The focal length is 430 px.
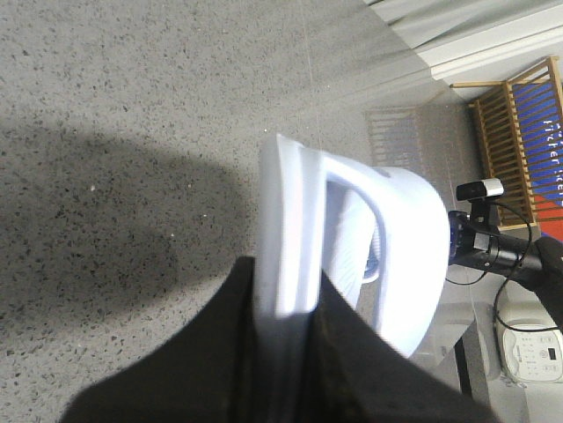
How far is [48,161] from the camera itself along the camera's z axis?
0.772 ft

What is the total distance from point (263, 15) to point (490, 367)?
1103 mm

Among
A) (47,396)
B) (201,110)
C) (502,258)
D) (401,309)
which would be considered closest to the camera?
(401,309)

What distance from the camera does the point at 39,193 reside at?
0.23 metres

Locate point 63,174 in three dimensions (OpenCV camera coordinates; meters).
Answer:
(-0.121, -0.010, 0.241)

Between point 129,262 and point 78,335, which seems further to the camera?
point 129,262

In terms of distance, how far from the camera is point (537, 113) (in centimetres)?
143.5

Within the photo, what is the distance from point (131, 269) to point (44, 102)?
0.11 m

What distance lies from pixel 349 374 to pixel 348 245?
0.11 meters

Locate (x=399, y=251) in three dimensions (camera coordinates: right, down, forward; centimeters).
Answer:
(4.0, 2.0, 14.6)

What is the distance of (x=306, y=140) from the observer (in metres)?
0.49

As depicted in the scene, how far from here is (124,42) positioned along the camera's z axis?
0.971 ft

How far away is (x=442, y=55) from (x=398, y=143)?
45.6 cm

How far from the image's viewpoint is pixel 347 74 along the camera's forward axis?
0.65 meters

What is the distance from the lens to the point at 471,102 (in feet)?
5.43

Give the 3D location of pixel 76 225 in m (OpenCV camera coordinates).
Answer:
(-0.114, 0.018, 0.242)

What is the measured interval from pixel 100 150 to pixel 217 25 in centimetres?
18.4

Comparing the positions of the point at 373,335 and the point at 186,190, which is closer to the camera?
the point at 373,335

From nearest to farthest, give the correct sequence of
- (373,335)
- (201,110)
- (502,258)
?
(373,335) → (201,110) → (502,258)

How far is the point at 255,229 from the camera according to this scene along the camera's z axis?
38.1 centimetres

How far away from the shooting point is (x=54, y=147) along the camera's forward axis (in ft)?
0.79

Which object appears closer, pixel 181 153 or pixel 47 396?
pixel 47 396

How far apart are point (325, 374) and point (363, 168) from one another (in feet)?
0.26
